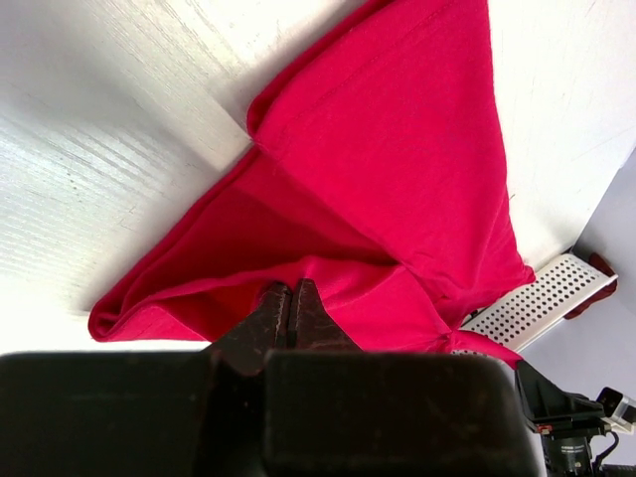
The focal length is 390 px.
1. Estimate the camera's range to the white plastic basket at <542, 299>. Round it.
about 69 centimeters
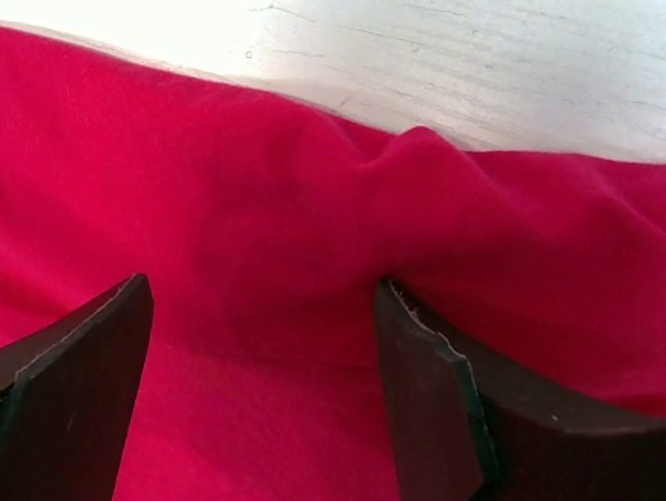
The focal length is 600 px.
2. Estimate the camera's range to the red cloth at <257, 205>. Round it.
about 15 centimeters
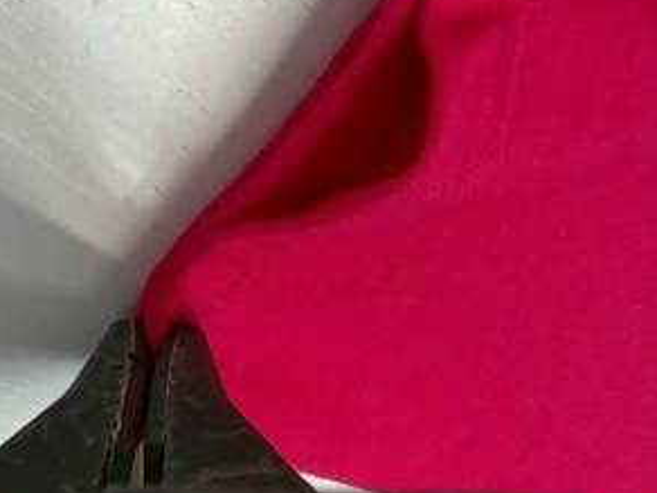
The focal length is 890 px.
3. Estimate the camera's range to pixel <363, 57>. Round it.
about 14 centimeters
